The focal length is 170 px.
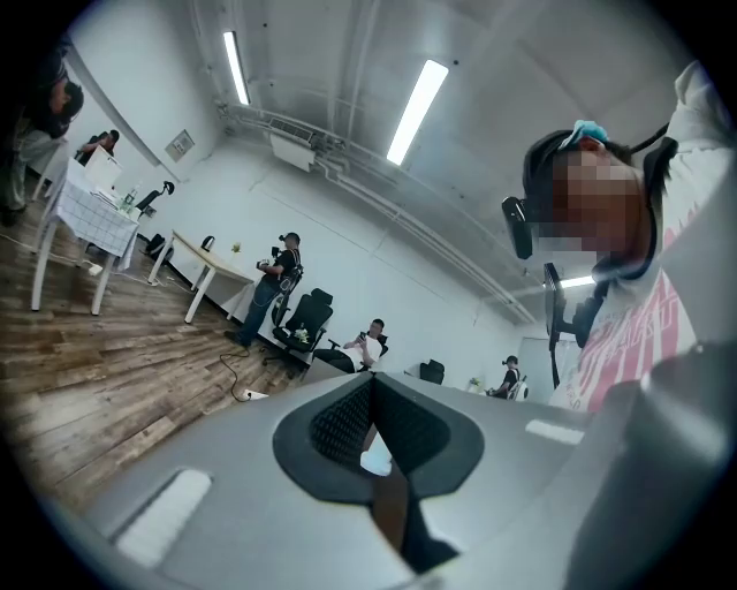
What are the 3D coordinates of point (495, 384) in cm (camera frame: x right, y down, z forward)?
(276.6, 214.4, 307.6)

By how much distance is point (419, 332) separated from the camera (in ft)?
9.546

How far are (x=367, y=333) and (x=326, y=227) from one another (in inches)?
74.19

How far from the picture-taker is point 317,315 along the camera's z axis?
2418 millimetres

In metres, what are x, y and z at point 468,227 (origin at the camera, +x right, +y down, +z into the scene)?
(1.917, -1.201, 3.076)

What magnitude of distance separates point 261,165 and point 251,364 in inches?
141.91

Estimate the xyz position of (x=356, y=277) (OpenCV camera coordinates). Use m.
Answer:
(-0.244, -0.182, 2.820)

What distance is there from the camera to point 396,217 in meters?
2.596

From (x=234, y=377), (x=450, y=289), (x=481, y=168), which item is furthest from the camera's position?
(x=450, y=289)

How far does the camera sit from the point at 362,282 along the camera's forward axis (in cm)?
282.6

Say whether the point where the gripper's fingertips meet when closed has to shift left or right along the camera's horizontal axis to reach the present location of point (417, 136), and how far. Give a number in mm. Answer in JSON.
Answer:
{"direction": "right", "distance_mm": 678}

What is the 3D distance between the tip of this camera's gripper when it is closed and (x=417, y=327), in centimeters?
298.2

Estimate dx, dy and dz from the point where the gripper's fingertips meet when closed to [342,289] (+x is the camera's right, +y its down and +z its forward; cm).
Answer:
(-46.7, -2.7, 263.1)

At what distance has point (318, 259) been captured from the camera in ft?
8.948

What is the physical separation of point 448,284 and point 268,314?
10.525 ft

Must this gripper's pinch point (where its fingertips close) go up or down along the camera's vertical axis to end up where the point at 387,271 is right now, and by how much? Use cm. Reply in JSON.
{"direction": "up", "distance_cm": 34.3}

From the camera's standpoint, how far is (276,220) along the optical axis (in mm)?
2660

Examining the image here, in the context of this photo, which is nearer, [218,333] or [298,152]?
[218,333]

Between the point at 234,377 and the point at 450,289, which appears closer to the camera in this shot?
the point at 234,377

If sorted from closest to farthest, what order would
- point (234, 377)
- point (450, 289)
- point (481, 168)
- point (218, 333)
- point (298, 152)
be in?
1. point (234, 377)
2. point (218, 333)
3. point (481, 168)
4. point (298, 152)
5. point (450, 289)

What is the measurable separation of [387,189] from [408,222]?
891mm

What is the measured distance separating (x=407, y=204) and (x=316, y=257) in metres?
1.963

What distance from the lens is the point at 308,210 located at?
280.3cm

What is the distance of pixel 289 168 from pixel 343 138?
1.598 meters

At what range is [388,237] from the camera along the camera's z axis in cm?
305.2

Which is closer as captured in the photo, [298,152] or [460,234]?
[298,152]

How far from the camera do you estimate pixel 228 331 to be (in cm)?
187.0
